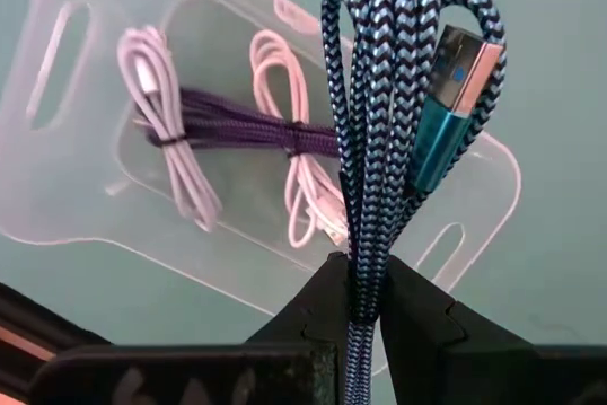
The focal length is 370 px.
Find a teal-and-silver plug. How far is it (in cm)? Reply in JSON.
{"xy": [466, 56], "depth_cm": 7.7}
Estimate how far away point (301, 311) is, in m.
0.07
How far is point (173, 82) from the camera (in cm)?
18.1
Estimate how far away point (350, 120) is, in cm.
8.4
